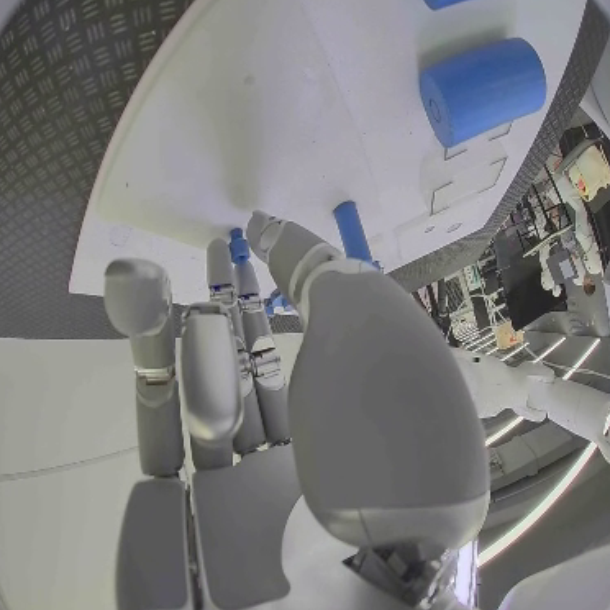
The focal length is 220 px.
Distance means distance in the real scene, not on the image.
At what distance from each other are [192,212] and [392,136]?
0.123 metres

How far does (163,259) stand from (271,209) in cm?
9.1

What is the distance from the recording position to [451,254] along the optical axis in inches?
16.47

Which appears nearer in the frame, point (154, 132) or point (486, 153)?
point (154, 132)

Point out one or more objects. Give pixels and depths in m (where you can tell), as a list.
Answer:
- thick blue cylinder [484, 89]
- smaller blue peg [240, 243]: 0.134 m

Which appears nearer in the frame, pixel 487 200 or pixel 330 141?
pixel 330 141

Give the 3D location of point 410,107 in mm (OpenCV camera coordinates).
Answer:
(57, -86, 93)

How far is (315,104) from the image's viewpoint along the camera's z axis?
0.084m

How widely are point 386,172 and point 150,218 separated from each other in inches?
6.01

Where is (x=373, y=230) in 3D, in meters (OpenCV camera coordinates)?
(0.069, -0.061, 0.211)

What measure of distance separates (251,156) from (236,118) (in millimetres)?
21

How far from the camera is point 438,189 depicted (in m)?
0.138

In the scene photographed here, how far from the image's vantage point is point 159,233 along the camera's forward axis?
11.2cm

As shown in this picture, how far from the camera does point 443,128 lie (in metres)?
0.079

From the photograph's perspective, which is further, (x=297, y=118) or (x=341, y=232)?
(x=341, y=232)

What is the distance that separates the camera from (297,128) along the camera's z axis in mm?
93

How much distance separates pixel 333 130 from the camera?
0.323 ft

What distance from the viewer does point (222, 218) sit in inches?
5.05
